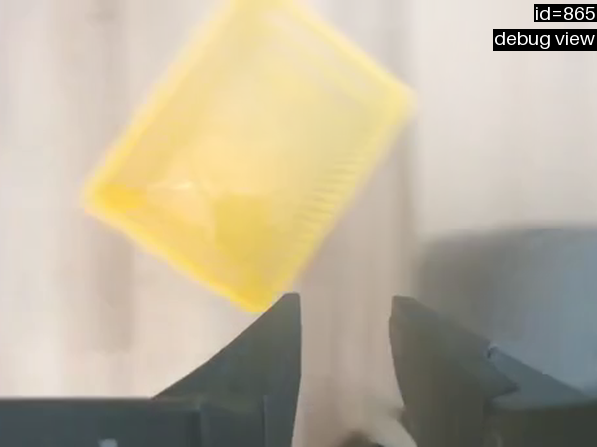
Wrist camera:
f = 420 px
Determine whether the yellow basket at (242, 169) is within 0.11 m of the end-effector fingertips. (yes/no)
No.
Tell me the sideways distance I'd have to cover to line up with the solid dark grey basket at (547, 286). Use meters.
0.165 right
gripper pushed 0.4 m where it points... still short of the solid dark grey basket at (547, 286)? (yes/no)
No.
